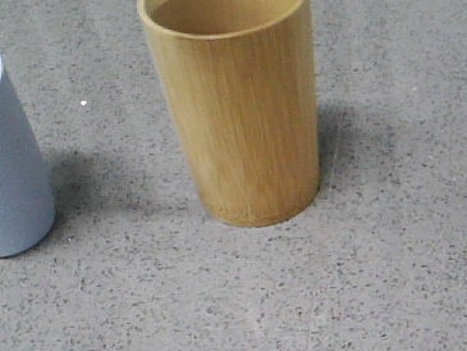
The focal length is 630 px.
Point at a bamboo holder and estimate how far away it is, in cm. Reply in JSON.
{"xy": [238, 50], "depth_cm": 28.7}
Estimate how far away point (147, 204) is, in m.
0.40
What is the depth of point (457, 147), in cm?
42.0
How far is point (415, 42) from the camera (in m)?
0.50
